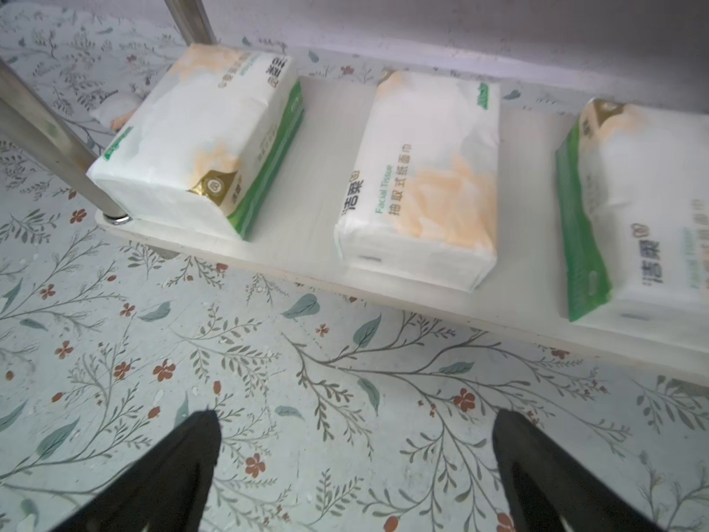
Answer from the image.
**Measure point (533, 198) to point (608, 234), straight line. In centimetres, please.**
7.8 centimetres

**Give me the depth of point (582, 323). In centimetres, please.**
18.2 centimetres

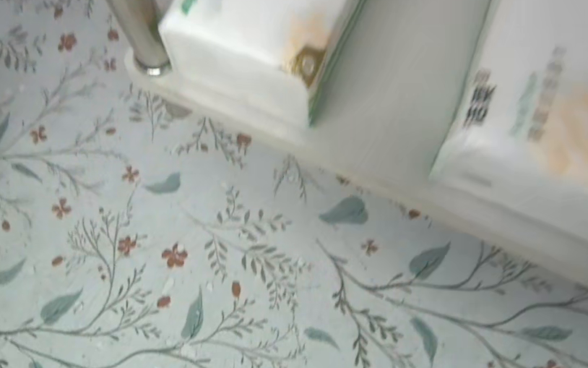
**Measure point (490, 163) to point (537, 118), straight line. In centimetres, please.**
2.7 centimetres

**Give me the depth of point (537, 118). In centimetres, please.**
22.6 centimetres

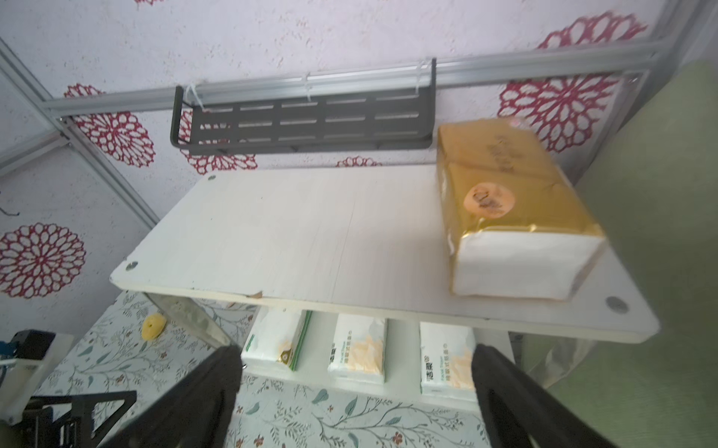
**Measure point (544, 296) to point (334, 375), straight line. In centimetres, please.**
34.9 centimetres

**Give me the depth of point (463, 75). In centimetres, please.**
40.6 centimetres

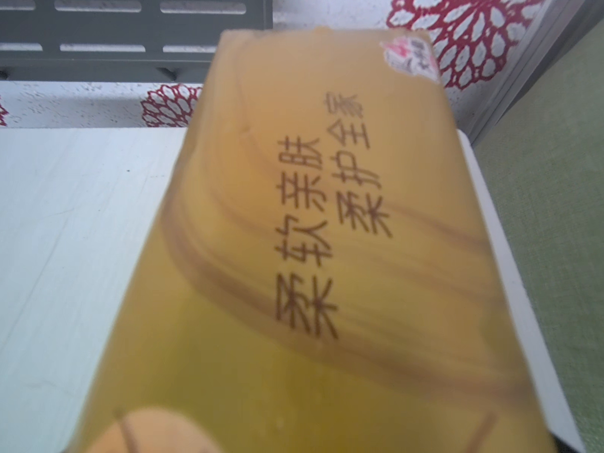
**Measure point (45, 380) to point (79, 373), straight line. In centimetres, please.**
1.3 centimetres

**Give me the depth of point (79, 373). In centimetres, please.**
11.4 centimetres

